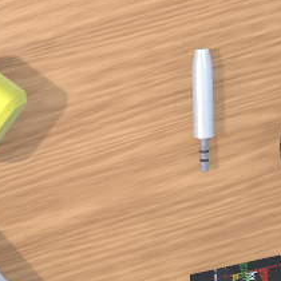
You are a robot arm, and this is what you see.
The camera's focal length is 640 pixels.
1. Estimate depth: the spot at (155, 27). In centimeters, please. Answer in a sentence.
Relative to the camera, the spot at (155, 27) sits at a depth of 24.8 centimeters.
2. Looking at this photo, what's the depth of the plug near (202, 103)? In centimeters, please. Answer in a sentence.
The range from the camera to the plug near (202, 103) is 24.4 centimeters.
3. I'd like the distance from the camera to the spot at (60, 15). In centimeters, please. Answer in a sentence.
The range from the camera to the spot at (60, 15) is 25.1 centimeters.
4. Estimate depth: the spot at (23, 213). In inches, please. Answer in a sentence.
The distance from the camera to the spot at (23, 213) is 10.5 inches.
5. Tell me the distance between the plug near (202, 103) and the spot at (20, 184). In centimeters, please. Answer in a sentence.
The plug near (202, 103) and the spot at (20, 184) sit about 8.1 centimeters from each other.
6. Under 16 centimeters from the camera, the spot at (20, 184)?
No.
